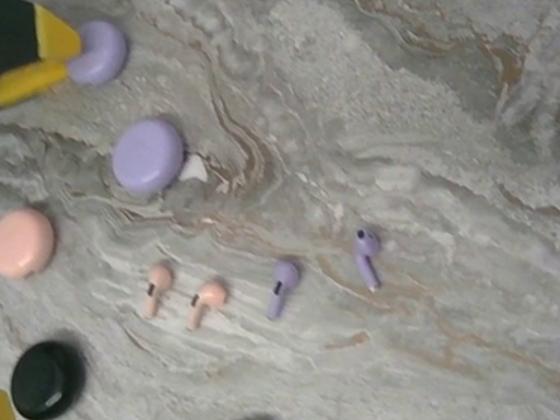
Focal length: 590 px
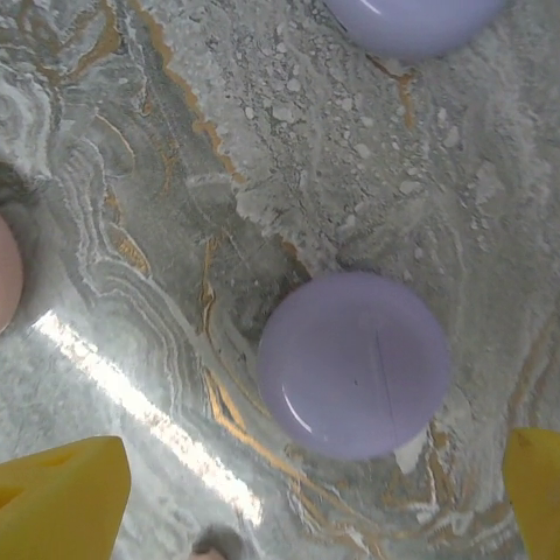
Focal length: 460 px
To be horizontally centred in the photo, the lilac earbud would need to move left.
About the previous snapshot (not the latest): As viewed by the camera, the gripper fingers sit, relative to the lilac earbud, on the left.
